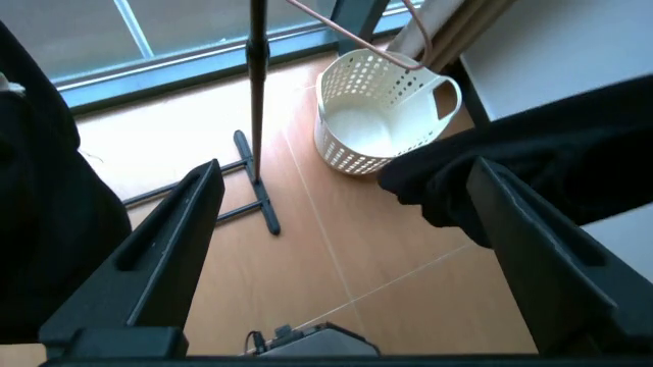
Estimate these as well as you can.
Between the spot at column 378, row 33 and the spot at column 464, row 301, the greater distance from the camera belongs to the spot at column 378, row 33.
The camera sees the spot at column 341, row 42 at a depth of 134.8 cm.
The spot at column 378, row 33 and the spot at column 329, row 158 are 64.7 cm apart.
